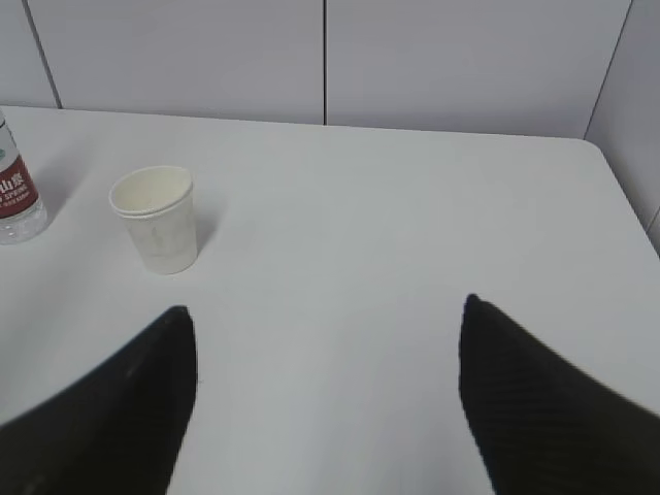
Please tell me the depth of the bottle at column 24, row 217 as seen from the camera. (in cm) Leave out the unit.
53.3

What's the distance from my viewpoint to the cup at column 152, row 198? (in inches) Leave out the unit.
19.8

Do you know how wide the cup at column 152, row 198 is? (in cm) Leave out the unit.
6.4

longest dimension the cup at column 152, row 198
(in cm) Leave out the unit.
10.4

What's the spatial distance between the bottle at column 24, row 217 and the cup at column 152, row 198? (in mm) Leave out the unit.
147

